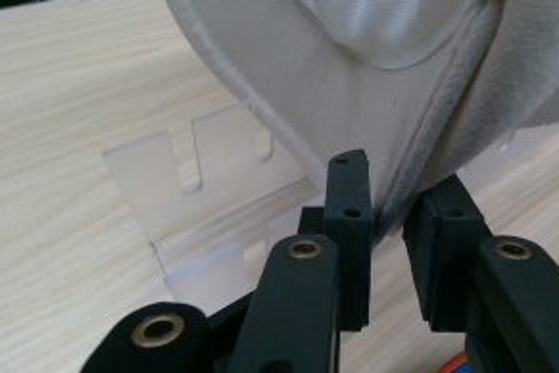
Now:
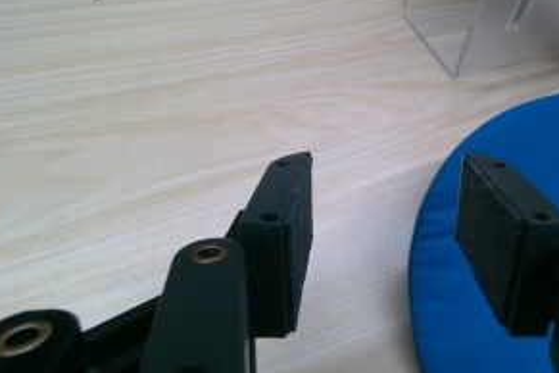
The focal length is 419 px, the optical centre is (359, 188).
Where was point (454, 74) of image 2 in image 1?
hidden
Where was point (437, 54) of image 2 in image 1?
hidden
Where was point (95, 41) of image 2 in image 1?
out of view
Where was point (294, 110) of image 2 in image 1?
out of view
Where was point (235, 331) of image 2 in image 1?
on the gripper
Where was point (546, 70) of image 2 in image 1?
hidden
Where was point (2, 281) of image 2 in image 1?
out of view
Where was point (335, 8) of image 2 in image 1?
[62, 258]
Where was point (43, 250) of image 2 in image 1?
out of view
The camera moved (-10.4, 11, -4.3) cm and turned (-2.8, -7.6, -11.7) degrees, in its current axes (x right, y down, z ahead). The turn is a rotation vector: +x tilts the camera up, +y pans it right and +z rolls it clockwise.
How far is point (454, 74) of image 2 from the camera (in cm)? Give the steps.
Same point in image 1: hidden, so can't triangulate
Estimated depth ≈ 23.3 cm
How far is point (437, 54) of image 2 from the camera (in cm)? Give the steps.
Same point in image 1: hidden, so can't triangulate
Estimated depth ≈ 24.3 cm
